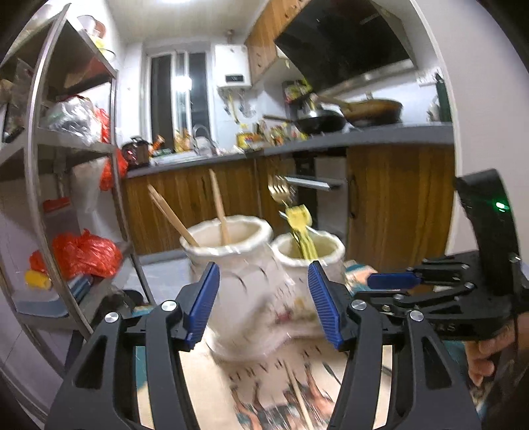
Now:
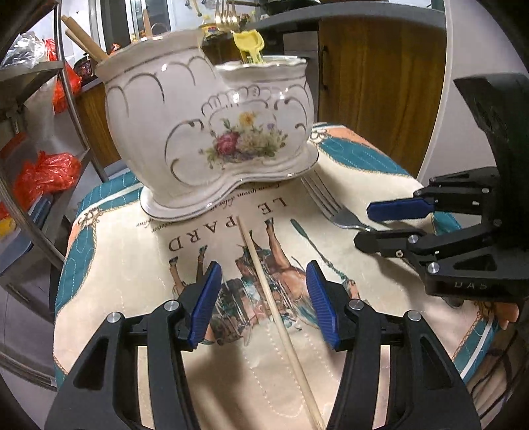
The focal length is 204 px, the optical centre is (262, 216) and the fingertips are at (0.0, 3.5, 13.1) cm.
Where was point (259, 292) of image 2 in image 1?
[299, 412]
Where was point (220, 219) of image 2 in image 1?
[271, 361]
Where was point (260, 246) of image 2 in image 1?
[301, 382]
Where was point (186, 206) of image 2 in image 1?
[247, 353]
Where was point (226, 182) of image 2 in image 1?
[278, 338]
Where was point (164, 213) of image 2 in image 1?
[229, 356]
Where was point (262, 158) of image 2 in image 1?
[306, 322]
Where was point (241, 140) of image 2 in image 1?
[293, 316]
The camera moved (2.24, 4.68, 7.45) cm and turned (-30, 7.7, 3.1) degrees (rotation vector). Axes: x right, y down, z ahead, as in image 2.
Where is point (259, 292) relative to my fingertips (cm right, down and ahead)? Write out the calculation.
Match in image 1: (299, 412)
Lens distortion: too large to triangulate
Depth: about 12.6 cm
Right of the camera: about -0.2 cm
Down from the camera: about 4.9 cm
From the fingertips = (right, down, depth) - fingertips = (-0.2, 4.9, 12.6) - (0.0, 3.5, 13.1) = (-0.2, 1.4, -0.5) cm
Is that point where the fingertips would close? maybe
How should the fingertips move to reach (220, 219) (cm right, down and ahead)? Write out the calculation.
Match in image 1: (271, 361)
Lens distortion: too large to triangulate
Depth: about 17.6 cm
Right of the camera = (x - centre x) * depth / focal length = (220 - 262) * 17.6 / 204 = -3.6 cm
Down from the camera = (y - centre y) * depth / focal length = (219 - 216) * 17.6 / 204 = 0.3 cm
From the fingertips = (right, down, depth) - fingertips = (-3.6, 0.3, 17.6) - (0.0, 3.5, 13.1) = (-3.6, -3.2, 4.5) cm
Is that point where the fingertips would close? no
